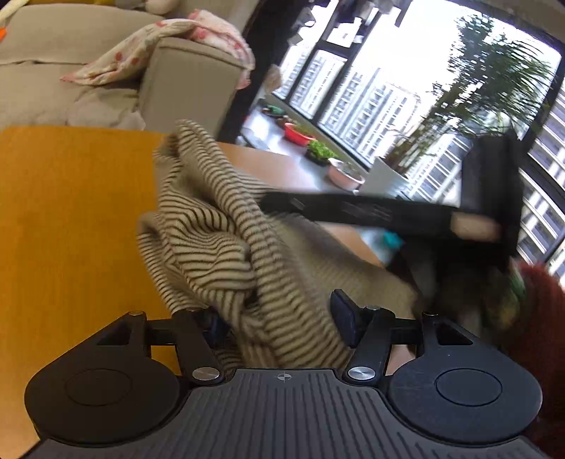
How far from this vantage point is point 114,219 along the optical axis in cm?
20.6

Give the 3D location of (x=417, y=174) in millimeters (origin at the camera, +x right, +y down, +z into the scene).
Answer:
(1119, -488, 1943)

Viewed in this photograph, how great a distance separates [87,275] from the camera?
155mm

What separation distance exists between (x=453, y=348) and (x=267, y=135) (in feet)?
8.44

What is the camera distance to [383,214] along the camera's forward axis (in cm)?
12.5

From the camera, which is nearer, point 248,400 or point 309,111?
point 248,400

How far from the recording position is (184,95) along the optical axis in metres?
0.57

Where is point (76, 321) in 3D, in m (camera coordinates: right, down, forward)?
(-0.135, 0.058, 0.128)

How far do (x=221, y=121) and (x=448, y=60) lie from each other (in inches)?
72.86

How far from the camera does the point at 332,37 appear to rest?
247.0 centimetres

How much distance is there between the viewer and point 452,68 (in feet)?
4.45

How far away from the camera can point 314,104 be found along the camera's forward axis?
9.548ft

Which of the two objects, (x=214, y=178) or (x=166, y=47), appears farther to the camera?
(x=166, y=47)

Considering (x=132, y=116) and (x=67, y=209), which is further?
(x=132, y=116)

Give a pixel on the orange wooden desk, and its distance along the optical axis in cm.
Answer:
(71, 211), 18.3 cm

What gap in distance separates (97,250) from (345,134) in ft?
9.11

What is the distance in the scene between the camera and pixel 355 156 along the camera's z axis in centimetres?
240.4

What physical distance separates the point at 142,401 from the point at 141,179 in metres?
0.27
